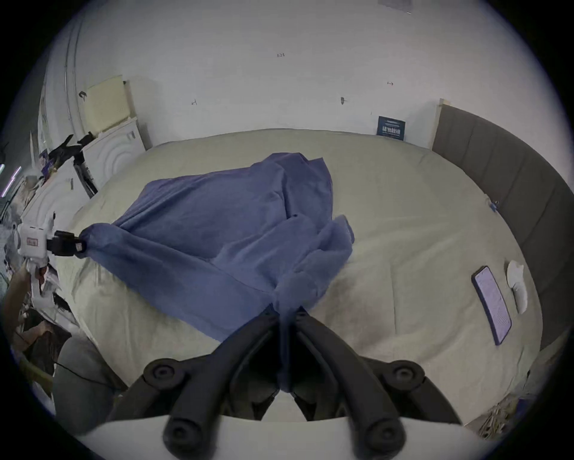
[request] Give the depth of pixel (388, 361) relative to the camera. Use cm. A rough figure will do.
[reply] 14 centimeters
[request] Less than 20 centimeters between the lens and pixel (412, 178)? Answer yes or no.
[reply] no
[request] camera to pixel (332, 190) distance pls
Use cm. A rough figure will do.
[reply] 37 centimeters
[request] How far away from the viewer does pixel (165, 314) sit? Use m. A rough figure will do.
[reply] 0.19 meters
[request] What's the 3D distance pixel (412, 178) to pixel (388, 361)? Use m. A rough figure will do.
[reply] 0.49 meters
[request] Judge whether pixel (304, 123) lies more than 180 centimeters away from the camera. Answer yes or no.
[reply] no
